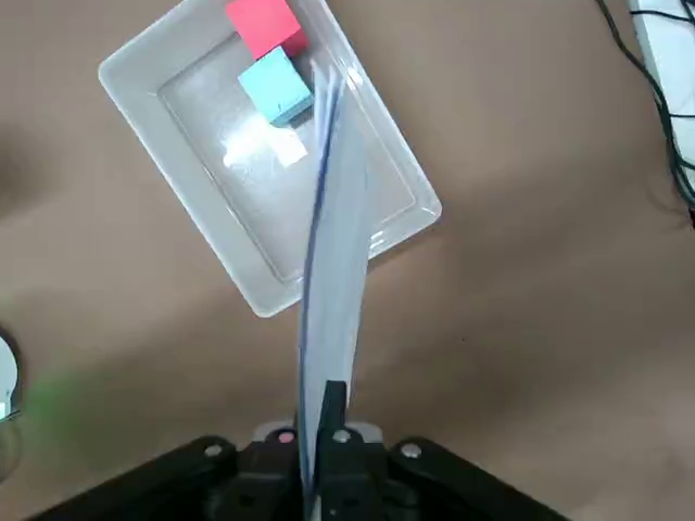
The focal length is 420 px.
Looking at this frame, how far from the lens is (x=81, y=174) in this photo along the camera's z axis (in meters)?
0.562

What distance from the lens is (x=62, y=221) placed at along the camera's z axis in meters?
0.579

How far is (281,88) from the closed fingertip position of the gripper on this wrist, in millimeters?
401

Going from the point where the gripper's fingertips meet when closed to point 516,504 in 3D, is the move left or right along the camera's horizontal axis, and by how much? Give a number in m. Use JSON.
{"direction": "right", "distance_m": 0.042}

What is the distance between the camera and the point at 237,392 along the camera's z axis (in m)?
0.622

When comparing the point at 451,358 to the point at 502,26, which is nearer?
the point at 502,26

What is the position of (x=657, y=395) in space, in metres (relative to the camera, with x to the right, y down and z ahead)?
(0.434, 0.182, 0.589)

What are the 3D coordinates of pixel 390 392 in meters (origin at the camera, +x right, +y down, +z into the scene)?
(0.059, 0.182, 0.609)

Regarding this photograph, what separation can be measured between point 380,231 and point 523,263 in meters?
0.196

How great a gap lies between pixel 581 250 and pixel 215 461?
1.859 feet

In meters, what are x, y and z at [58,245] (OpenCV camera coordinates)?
(-0.409, -0.029, 0.587)

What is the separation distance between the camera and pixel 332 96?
12.0 centimetres

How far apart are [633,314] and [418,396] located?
31.3 cm

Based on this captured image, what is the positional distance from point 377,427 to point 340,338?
20.65 inches

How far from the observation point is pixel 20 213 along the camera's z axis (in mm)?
579

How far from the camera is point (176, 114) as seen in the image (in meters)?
0.537

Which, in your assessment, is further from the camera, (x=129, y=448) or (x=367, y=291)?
(x=129, y=448)

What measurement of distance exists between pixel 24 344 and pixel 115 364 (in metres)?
0.140

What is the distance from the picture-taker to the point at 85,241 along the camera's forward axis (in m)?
0.583

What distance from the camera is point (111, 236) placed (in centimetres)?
57.9

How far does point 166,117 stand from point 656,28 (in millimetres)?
598

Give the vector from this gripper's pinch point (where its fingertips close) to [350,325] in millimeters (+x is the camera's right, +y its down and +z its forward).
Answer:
(9, -29, 1)

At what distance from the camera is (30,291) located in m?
0.604

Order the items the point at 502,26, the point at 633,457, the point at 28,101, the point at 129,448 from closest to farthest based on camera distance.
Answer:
the point at 502,26 < the point at 28,101 < the point at 633,457 < the point at 129,448

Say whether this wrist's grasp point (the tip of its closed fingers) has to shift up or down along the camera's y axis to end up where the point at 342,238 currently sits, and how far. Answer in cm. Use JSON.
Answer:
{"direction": "up", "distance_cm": 6.0}

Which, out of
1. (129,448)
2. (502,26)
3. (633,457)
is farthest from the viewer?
(129,448)

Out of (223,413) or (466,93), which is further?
(223,413)
